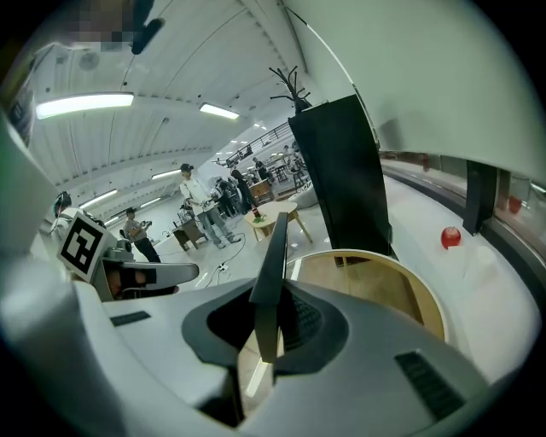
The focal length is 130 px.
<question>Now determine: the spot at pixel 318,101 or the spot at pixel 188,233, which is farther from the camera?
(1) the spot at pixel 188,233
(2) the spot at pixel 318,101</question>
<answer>(1)</answer>
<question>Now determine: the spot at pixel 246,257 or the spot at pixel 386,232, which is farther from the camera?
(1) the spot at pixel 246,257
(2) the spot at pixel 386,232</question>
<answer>(1)</answer>
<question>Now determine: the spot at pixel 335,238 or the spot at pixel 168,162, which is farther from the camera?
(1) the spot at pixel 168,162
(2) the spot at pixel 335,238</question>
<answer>(1)</answer>
